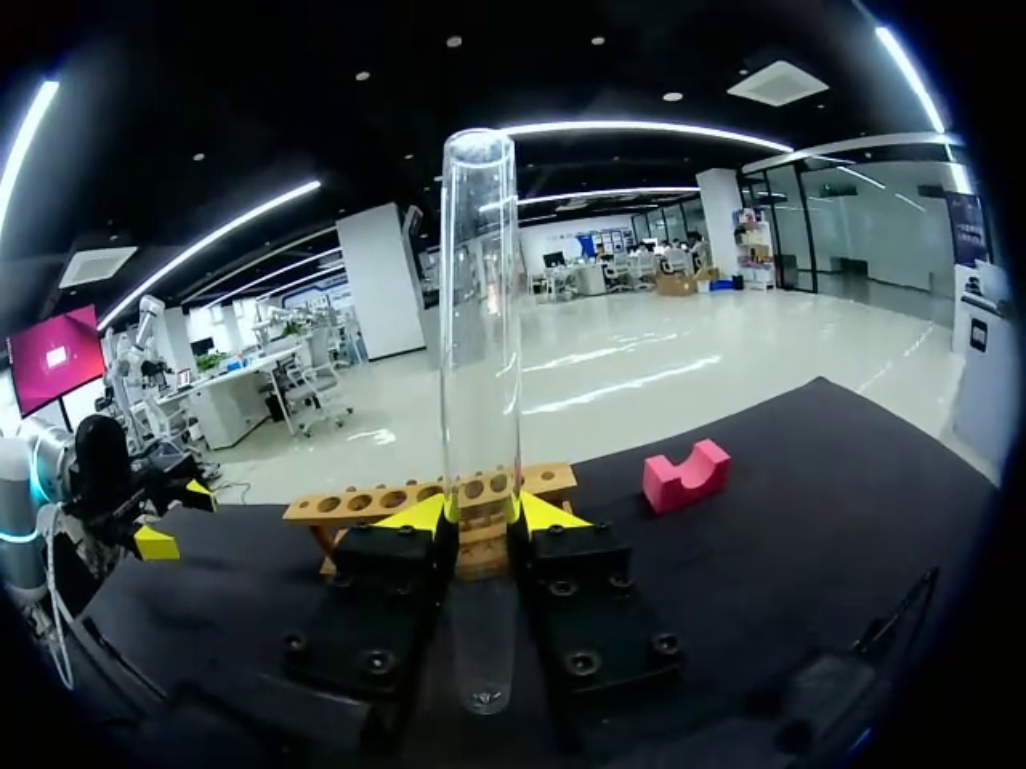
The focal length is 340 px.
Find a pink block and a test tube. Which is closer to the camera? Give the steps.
Pink block: at (670, 487), depth ≈ 25.4 cm
Test tube: at (483, 281), depth ≈ 9.3 cm
Depths: 9.3 < 25.4
Closer to the camera: test tube
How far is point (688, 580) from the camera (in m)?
0.185
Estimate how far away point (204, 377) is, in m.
2.955
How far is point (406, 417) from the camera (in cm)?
280.9
